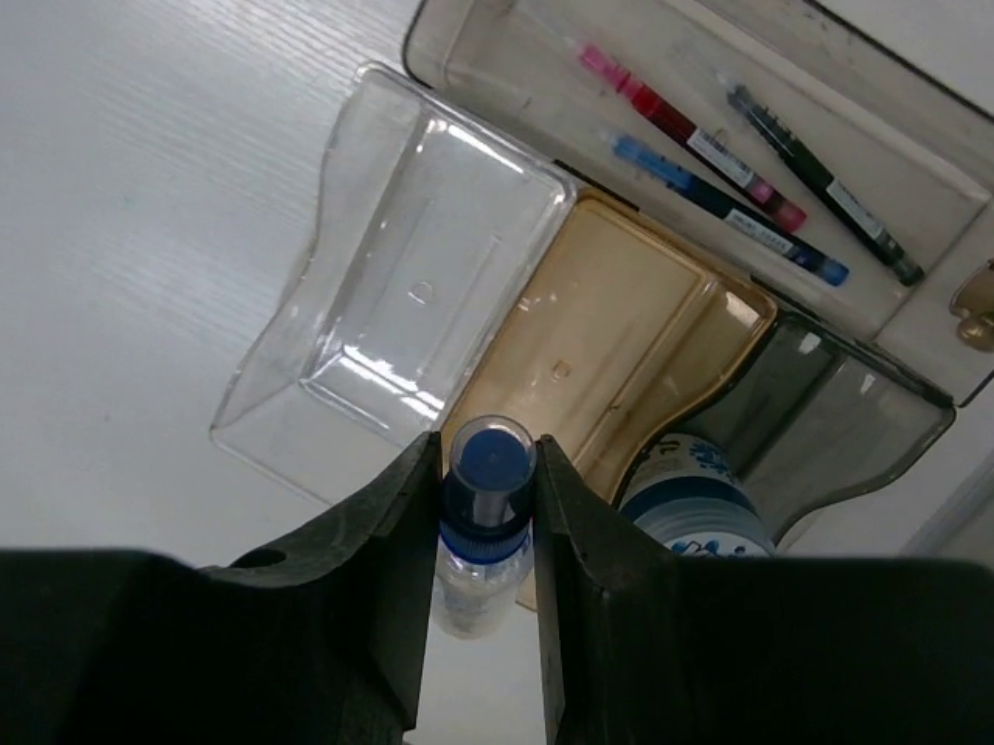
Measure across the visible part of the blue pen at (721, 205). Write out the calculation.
Real size ≈ 11.5 cm
Edges: (604, 134), (843, 279)
Apparent size = sqrt((843 - 604)^2 + (279 - 134)^2) = 280 px
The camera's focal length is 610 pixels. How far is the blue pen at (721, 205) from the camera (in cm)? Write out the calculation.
Depth = focal length * real size / apparent size = 610 * 11.5 / 280 = 25.1 cm
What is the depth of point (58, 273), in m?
0.293
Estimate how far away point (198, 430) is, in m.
0.319
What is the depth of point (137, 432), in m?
0.323
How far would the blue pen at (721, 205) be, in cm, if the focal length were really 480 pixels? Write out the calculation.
Depth = focal length * real size / apparent size = 480 * 11.5 / 280 = 19.7 cm
